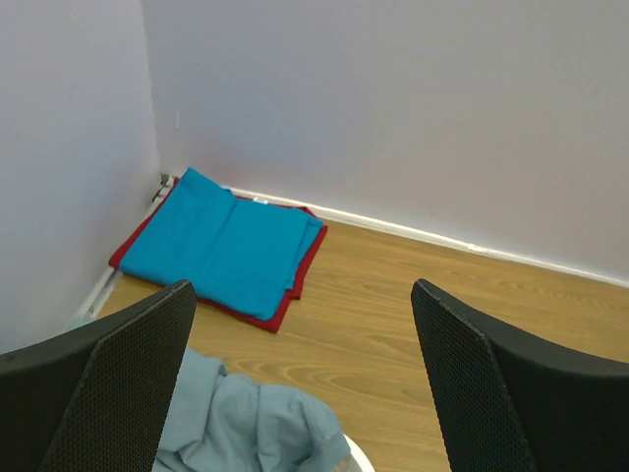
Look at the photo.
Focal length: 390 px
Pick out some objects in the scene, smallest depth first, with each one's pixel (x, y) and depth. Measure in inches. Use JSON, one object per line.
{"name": "gray-blue cloth", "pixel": [217, 420], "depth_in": 13.7}
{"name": "teal folded cloth", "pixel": [243, 256], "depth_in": 22.5}

